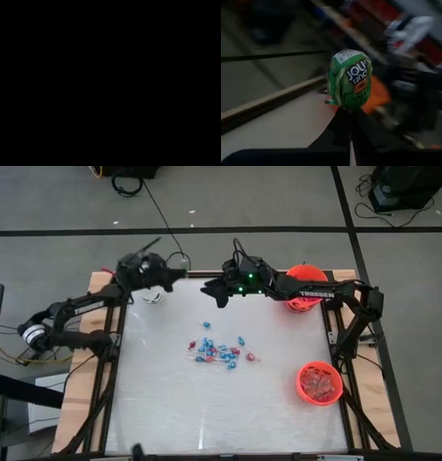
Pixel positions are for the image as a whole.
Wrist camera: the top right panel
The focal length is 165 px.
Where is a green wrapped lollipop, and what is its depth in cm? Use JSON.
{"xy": [350, 78], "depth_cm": 9.5}
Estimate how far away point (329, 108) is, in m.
0.562
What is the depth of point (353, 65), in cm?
9.5
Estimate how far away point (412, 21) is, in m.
3.062
